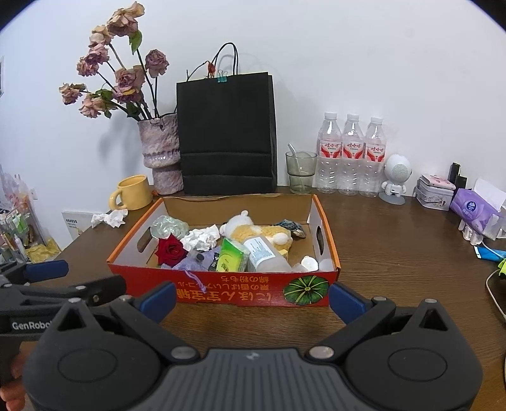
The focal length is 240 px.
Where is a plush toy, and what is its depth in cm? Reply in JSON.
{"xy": [278, 236], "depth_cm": 37.6}
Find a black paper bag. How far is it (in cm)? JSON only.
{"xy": [225, 120], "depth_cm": 53.6}
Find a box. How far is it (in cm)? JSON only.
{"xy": [218, 210], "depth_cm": 49.4}
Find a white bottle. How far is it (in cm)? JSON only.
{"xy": [329, 134], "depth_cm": 56.0}
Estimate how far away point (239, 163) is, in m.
0.583
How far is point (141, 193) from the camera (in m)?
0.607
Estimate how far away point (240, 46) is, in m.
0.509
